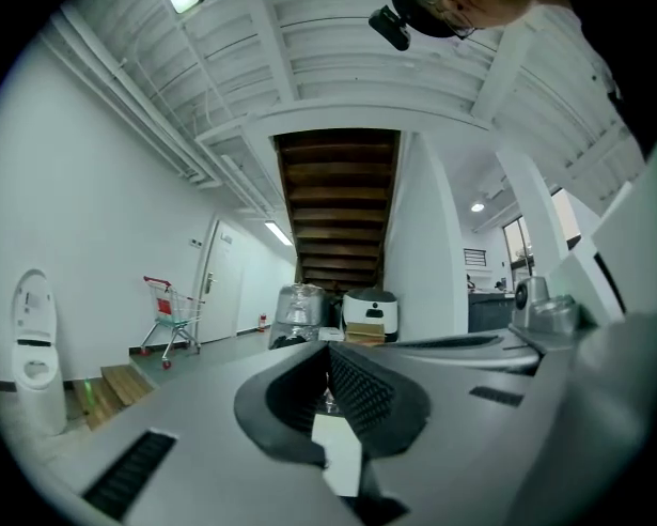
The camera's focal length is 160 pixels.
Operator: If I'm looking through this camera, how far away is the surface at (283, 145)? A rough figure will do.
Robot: roughly 147 centimetres
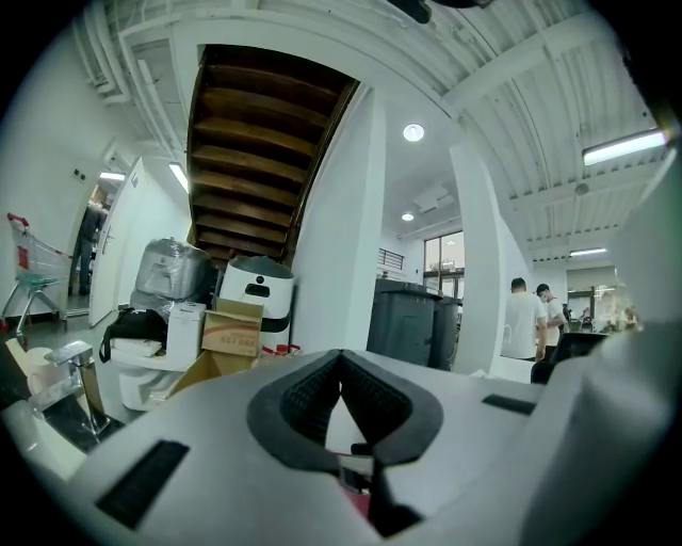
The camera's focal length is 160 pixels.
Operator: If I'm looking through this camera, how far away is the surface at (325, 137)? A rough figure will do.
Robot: roughly 115 centimetres
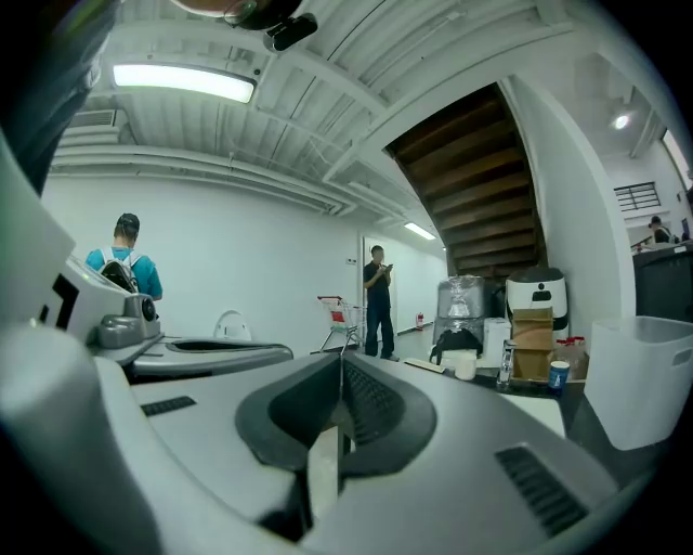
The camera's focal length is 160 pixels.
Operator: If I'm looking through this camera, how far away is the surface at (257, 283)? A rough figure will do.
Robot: roughly 185 centimetres
